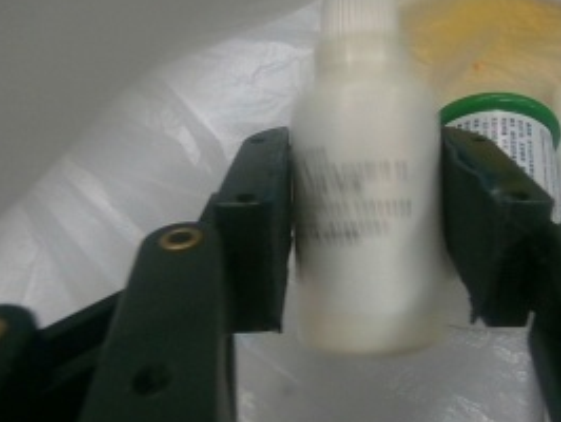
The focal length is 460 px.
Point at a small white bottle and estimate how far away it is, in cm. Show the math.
Position in the image: (365, 127)
Opposite edges: (294, 167), (439, 160)
Size in the image = √((439 - 294)² + (167 - 160)²) = 145 px
True size ≈ 3.1 cm
Depth = focal length × true size / size in the image = 460 × 3.1 / 145 = 9.8 cm
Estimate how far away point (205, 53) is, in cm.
16.7
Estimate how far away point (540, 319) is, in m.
0.073
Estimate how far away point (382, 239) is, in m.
0.089
